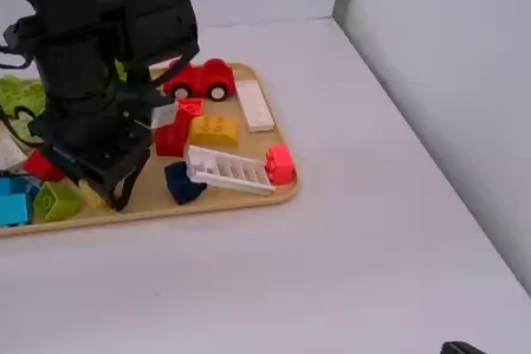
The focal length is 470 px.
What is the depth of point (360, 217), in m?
0.500
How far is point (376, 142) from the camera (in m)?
0.583
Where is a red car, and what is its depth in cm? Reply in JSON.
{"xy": [201, 81], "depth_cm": 61.6}
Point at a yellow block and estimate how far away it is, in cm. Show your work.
Position in the image: (212, 129)
Opposite edges: (190, 128), (239, 133)
Apparent size = sqrt((239 - 190)^2 + (133 - 128)^2) = 49 px
Actual size ≈ 5.8 cm
Distance = focal length * actual size / apparent size = 470 * 5.8 / 49 = 55.6 cm
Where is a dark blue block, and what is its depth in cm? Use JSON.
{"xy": [182, 184], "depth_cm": 47.8}
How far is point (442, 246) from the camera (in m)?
0.476
